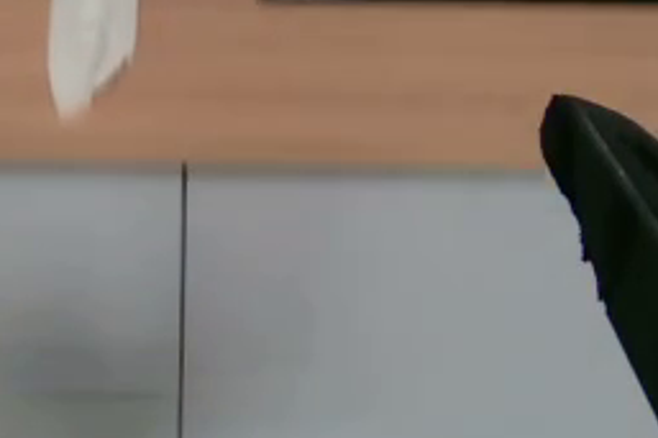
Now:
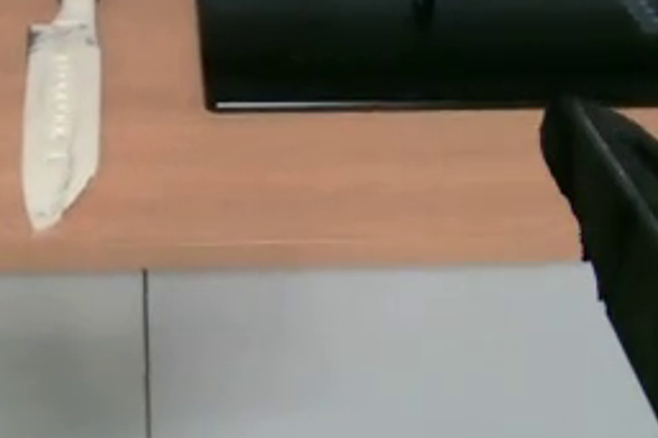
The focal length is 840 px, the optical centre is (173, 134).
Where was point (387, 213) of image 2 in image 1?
[468, 112]
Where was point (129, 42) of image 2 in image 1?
out of view
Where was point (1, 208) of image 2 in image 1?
[25, 92]
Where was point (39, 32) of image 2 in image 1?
out of view
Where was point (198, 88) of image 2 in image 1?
out of view
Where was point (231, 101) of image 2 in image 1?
out of view
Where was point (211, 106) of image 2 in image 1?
out of view
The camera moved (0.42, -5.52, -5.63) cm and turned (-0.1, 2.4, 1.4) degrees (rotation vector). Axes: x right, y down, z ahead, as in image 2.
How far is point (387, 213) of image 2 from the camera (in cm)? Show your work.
In image 1: (468, 112)
Lens distortion: small
Without the rotation = (468, 112) rotated by (0.1, -2.4, -1.4) degrees = (428, 104)
Shift in y = 104 − 213 = -109 px
Pixels from centre = 104 − 134 = -30 px
Depth = (focal length × move down − pixels from centre × move ahead) ÷ shift = (840 × (-5.52) − (-30) × (-5.63)) ÷ (-109) = (-4636.8 − 168.9) ÷ (-109) = -4805.7 ÷ (-109) = 44.1 cm
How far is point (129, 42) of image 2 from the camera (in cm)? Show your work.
In image 1: out of view, so can't triangulate
Depth by eye ≈ 52.3 cm
